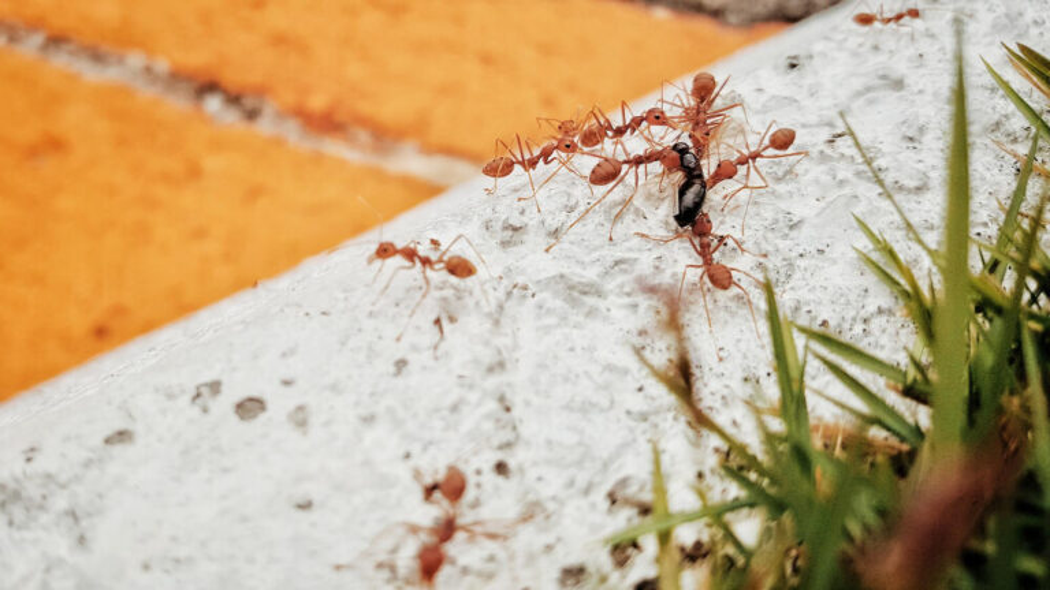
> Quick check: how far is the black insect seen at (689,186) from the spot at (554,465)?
The Euclidean distance from the black insect seen at (689,186) to the spot at (554,465) measures 2.9 centimeters.
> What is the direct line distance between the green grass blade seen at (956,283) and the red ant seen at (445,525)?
The real-world distance between the green grass blade seen at (956,283) and the red ant seen at (445,525) is approximately 3.5 centimeters.
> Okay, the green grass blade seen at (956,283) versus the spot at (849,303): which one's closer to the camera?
Of the green grass blade seen at (956,283) and the spot at (849,303), the camera is closer to the green grass blade seen at (956,283).
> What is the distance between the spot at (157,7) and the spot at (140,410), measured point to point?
The 3D distance between the spot at (157,7) and the spot at (140,410) comes to 5.1 centimeters.
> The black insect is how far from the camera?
From where the picture was taken, the black insect is about 8.4 centimeters away.
